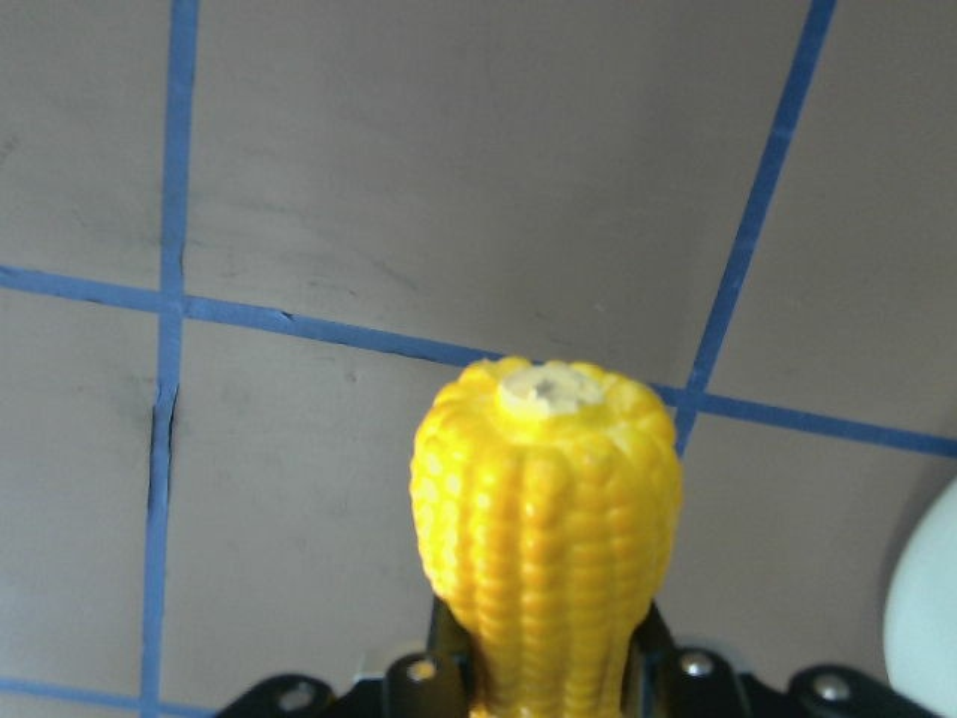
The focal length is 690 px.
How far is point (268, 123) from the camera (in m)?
0.280
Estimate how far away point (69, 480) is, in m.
0.334
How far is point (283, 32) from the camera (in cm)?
26.9
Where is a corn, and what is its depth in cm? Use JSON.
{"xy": [546, 485], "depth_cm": 10.7}
